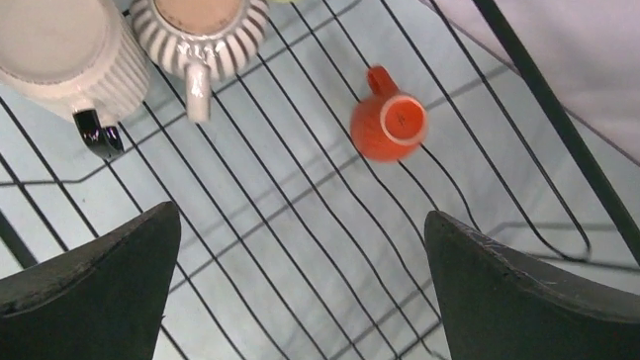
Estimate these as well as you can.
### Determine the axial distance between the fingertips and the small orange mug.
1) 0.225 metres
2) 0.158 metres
2

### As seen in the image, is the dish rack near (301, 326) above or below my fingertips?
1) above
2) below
2

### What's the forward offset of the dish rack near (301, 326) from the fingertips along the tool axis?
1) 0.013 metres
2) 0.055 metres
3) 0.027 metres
2

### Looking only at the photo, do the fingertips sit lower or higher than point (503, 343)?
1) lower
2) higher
2

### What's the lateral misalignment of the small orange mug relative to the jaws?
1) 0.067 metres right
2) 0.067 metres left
1

